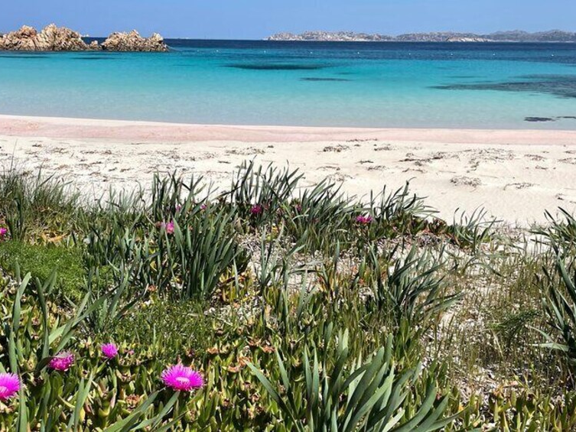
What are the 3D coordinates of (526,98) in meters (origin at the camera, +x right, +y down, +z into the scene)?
(7.48, -3.69, 22.15)

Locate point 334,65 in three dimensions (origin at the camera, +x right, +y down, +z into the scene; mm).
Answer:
(3014, -9741, 45491)

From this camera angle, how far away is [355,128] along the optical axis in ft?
51.2

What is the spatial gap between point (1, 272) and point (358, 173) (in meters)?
5.54

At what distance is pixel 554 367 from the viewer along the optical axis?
293cm

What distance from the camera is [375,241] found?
4259 millimetres

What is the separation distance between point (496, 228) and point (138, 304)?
325 cm

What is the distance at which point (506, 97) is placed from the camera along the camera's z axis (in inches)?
883

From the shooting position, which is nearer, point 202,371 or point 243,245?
point 202,371

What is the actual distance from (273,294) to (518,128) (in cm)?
1363

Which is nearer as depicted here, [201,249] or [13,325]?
[13,325]

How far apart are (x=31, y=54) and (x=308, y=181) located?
51.7 meters

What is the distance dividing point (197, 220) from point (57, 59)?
155 feet

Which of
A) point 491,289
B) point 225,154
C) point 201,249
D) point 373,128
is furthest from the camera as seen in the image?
point 373,128

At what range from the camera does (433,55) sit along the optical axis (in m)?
70.1

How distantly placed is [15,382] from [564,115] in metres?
17.9

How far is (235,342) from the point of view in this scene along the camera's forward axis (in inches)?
110

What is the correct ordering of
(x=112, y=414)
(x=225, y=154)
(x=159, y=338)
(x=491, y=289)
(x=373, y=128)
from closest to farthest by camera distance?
(x=112, y=414) → (x=159, y=338) → (x=491, y=289) → (x=225, y=154) → (x=373, y=128)

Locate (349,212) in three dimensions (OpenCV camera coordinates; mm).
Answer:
(432, -27, 4910)

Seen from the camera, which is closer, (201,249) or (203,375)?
(203,375)

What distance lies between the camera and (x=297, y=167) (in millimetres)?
8870

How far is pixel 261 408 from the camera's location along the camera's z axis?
2307 millimetres

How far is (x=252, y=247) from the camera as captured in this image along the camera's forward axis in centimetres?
465
